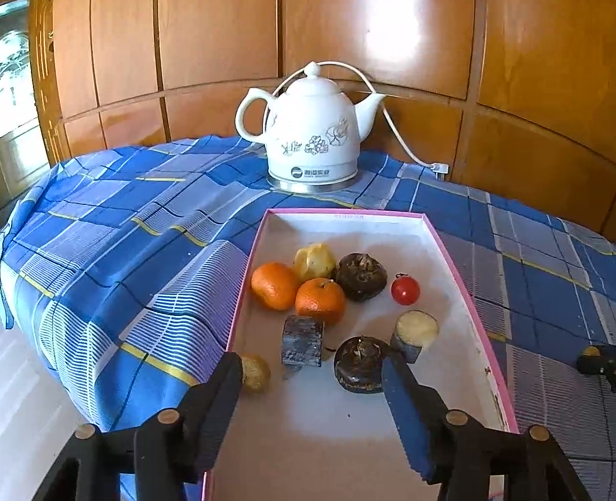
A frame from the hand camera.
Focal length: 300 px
Pixel (116, 335) is how far from the camera? Roughly 22.2cm.
Measure how much further back pixel (223, 146) is relative to pixel (402, 216). Roughly 33.4cm.
the depth at pixel (438, 367)? Roughly 20.2cm.
what depth is pixel (411, 86) at Roughly 48.2cm.
